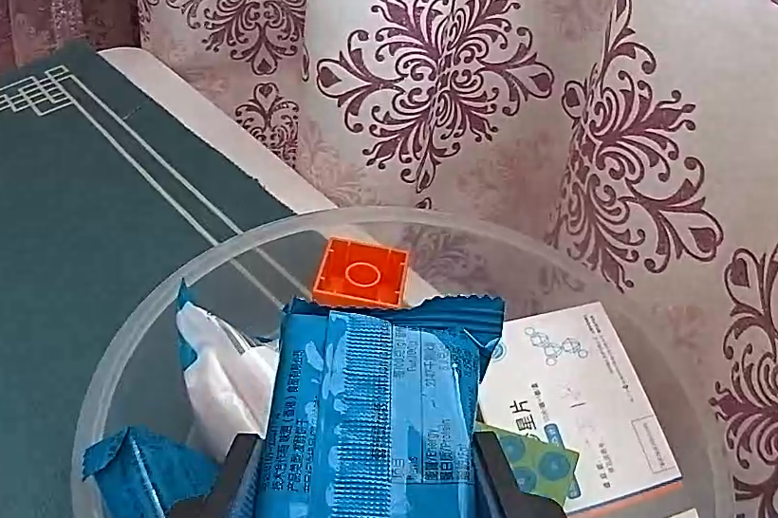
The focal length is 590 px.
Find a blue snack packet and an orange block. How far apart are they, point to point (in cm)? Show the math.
Blue snack packet: at (377, 379), depth: about 11.8 cm
Orange block: at (362, 272), depth: about 21.2 cm
Gap in the image plane: about 2.6 cm
Depth gap = 21.2 - 11.8 = 9.4 cm
Distance = sqrt(gap in the image plane^2 + depth gap^2) = sqrt(2.6^2 + 9.4^2) = 9.8 cm
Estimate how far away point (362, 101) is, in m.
0.272
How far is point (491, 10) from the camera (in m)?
0.275
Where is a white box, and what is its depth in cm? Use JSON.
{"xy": [585, 408], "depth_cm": 19.6}
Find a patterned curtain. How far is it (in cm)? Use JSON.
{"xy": [652, 57], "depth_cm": 18.2}
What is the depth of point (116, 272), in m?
0.254
